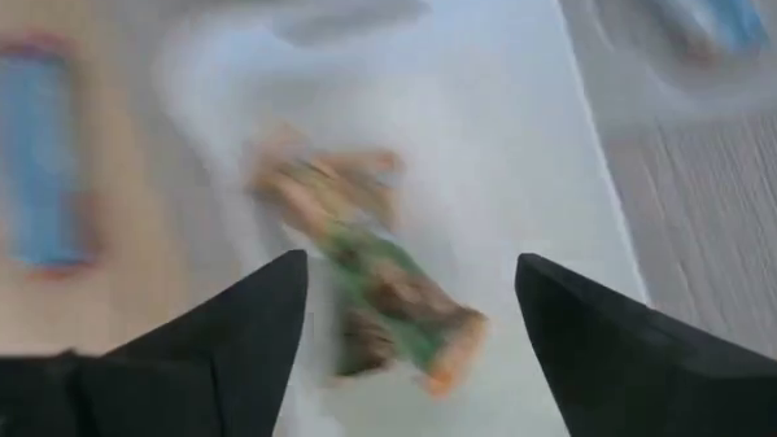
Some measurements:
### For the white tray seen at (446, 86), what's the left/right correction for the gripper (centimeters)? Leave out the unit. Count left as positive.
-2.8

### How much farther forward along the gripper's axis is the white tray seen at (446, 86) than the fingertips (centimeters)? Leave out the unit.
13.6

